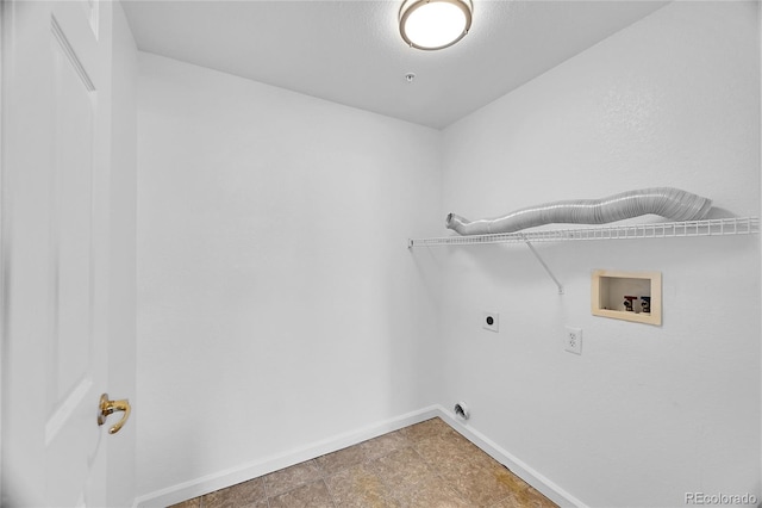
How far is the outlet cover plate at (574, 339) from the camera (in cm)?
160.1
